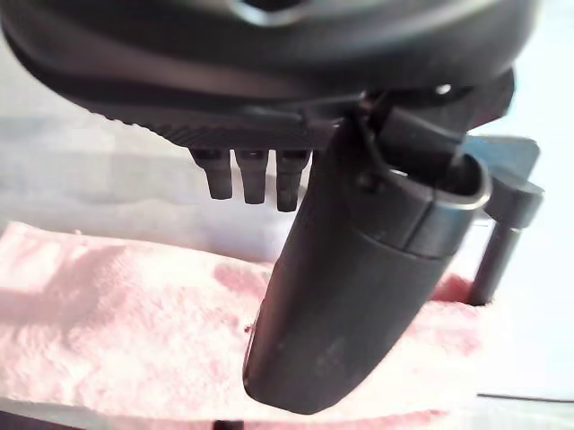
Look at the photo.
1. How far does the spot at pixel [389, 198] lie from the point of view of this shot (cm)?
4.9 cm.
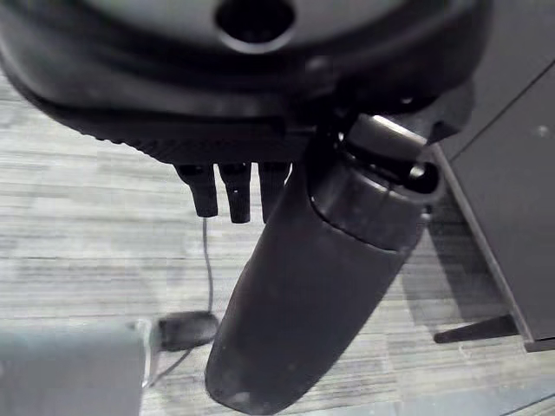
2. How far does the spot at pixel [363, 320] lie from the point of view of this shot (cm)?
7.7 cm.
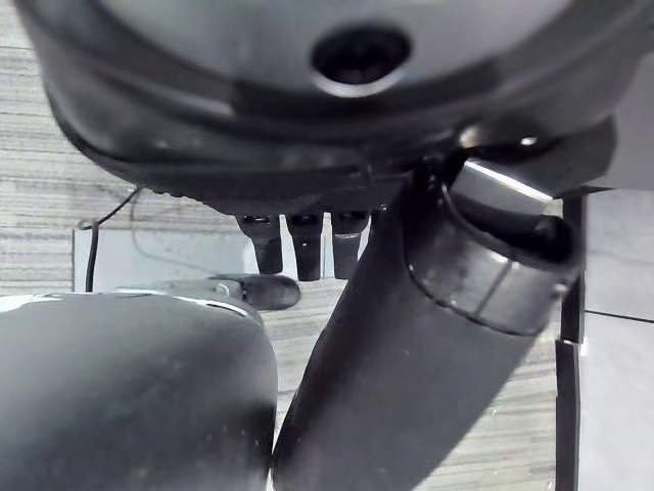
3. How far does the spot at pixel [189, 357] lie from the point of view of this shot (cm)?
11.0 cm.
